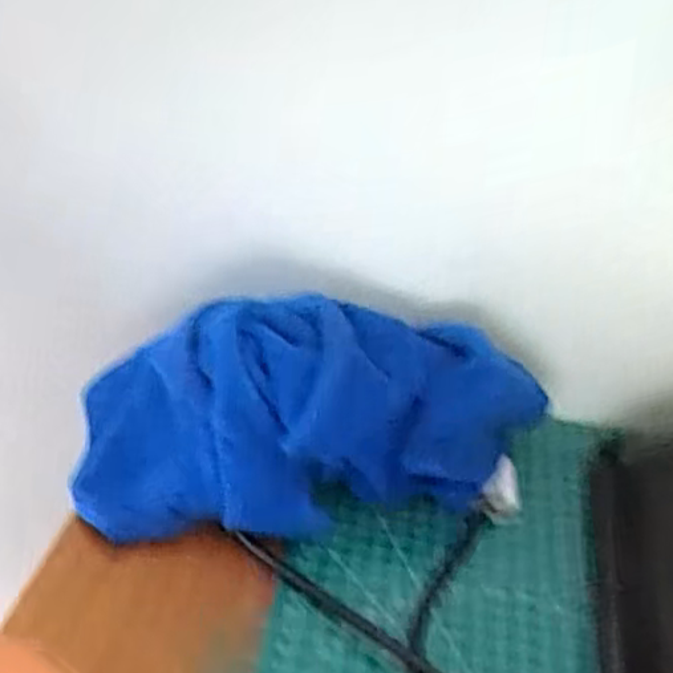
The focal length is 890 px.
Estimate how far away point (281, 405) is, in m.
0.405
